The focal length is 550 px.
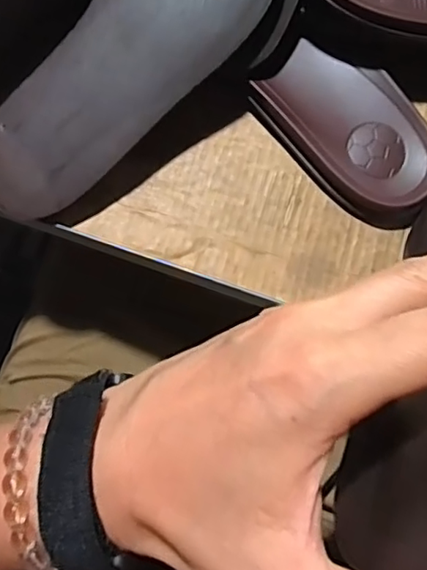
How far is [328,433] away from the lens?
17.2 centimetres

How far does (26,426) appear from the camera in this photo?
8.95 inches

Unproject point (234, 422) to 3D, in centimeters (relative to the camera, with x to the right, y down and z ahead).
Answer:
(0.6, 3.7, 18.2)

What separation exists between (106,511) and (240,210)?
0.687 feet

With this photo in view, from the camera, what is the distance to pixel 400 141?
35.9cm

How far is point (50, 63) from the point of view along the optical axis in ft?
1.09

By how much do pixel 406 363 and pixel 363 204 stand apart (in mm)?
207

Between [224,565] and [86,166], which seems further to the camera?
[86,166]

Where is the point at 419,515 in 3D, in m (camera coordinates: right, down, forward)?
(0.055, 0.058, 0.174)

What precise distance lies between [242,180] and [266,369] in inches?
8.24

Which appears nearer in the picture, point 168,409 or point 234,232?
point 168,409

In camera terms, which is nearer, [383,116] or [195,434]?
[195,434]

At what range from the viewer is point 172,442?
0.19 metres

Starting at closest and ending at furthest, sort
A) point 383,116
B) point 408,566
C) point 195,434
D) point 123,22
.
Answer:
point 408,566
point 195,434
point 123,22
point 383,116

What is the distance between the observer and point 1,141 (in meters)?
0.34

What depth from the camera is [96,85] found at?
33.1 cm

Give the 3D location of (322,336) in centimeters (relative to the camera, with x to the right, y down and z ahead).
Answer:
(3.2, 1.3, 17.7)

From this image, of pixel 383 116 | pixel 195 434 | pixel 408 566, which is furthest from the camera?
pixel 383 116

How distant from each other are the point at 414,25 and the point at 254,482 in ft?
0.97

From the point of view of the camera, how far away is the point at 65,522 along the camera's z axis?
0.659ft

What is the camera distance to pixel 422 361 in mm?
166

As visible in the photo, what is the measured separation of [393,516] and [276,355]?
5.3cm

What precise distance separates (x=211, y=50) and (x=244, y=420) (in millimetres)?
234
